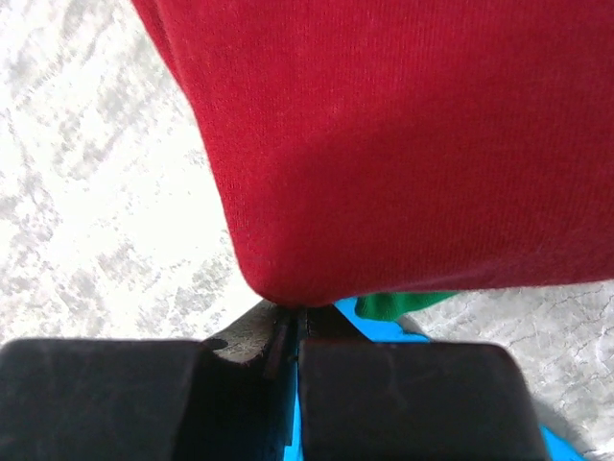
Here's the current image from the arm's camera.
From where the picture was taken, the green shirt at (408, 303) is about 0.146 m away.
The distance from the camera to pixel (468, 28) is 0.069 m.
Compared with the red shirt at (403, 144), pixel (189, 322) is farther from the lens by 0.109 m.
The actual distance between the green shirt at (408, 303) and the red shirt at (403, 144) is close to 0.085 m.
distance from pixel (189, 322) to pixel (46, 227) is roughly 0.083 m
